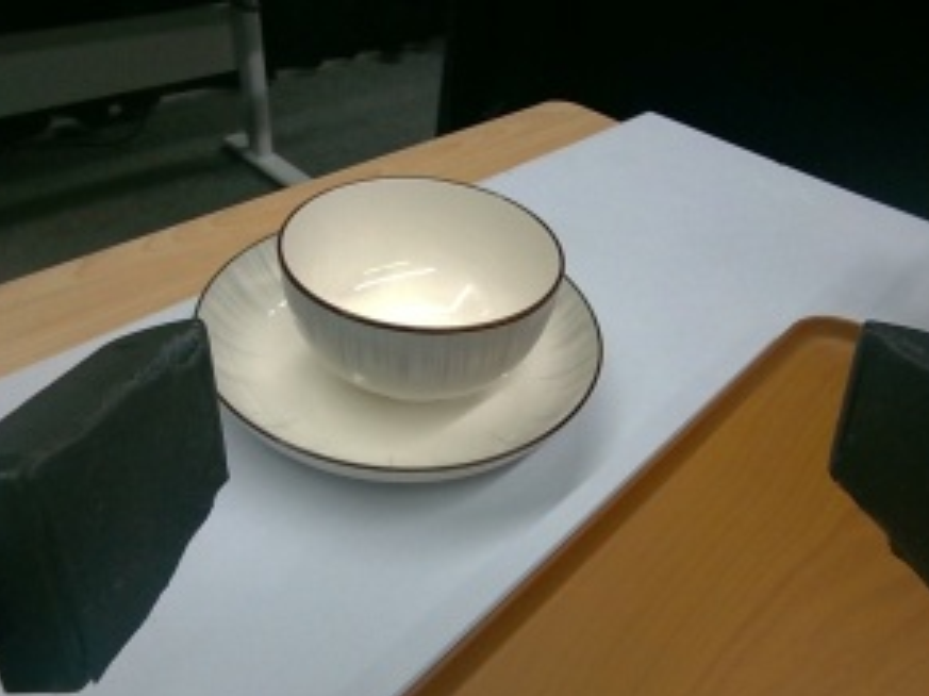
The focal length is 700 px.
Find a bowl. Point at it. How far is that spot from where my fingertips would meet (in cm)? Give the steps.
Where the fingertips would meet: at (509, 353), depth ≈ 10.8 cm
Bowl: at (419, 260), depth ≈ 34.6 cm
Ahead = object depth − fingertip depth = 34.6 − 10.8 = 23.8 cm
Right of the fingertips ≈ -3.4 cm
Down from the fingertips ≈ -5.7 cm
Total distance = √(ahead² + right² + down²) = √(23.8² + (-3.4)² + (-5.7)²) = 24.7 cm
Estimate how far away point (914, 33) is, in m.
0.737
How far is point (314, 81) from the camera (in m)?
2.347
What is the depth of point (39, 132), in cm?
189.4
